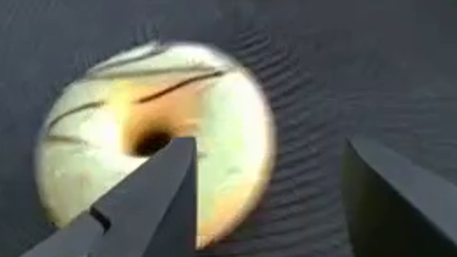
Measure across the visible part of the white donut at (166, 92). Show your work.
Physical span: about 8.1 cm
Edge pixels: (44, 122), (273, 157)
Span in the image = sqrt((273 - 44)^2 + (157 - 122)^2) = 232 px
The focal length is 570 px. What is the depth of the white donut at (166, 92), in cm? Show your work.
Depth = focal length * physical span / span in the image = 570 * 8.1 / 232 = 19.9 cm
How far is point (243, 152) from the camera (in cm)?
18.9
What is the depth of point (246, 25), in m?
0.266
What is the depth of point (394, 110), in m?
0.221
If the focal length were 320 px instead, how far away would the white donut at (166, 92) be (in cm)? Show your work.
Depth = focal length * physical span / span in the image = 320 * 8.1 / 232 = 11.2 cm
